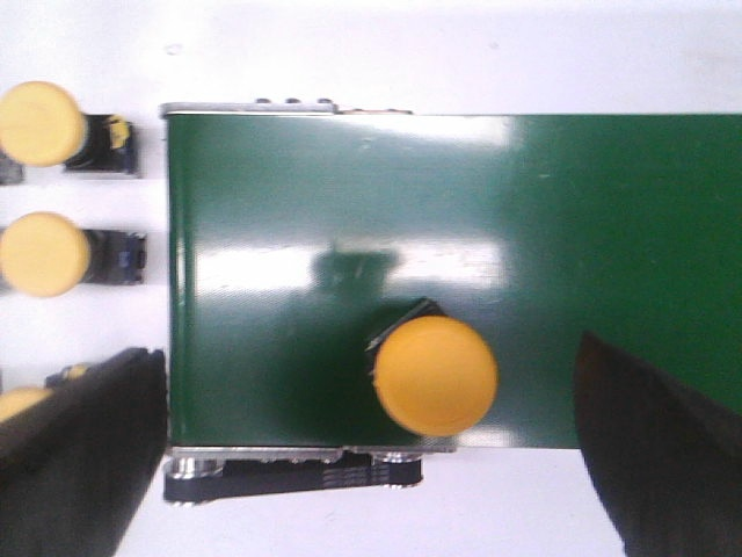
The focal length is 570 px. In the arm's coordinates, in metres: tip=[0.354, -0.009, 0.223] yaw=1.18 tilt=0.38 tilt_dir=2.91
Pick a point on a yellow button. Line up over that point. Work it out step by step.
Yellow button: pixel (436, 368)
Where the gripper would land: (377, 370)
Error right in the image ≈ 0.018 m
Error up in the image ≈ 0.001 m
Image right, in the arm's axes = (cos(yaw), sin(yaw)) = (cos(1.18), sin(1.18)) = (0.381, 0.925)
Image up, in the arm's axes = (-sin(yaw), cos(yaw)) = (-0.925, 0.381)
Move = error right · image right + error up · image up = 0.018 · (0.381, 0.925) + 0.001 · (-0.925, 0.381) = (0.006, 0.017) m
Target = tip + move = (0.354, -0.009) + (0.006, 0.017) = (0.360, 0.008) m
Length of the move = √(0.006² + 0.017²) = 0.018 m
Lined up before the move (within 0.02 m)? 0.018 < 0.02, so yes
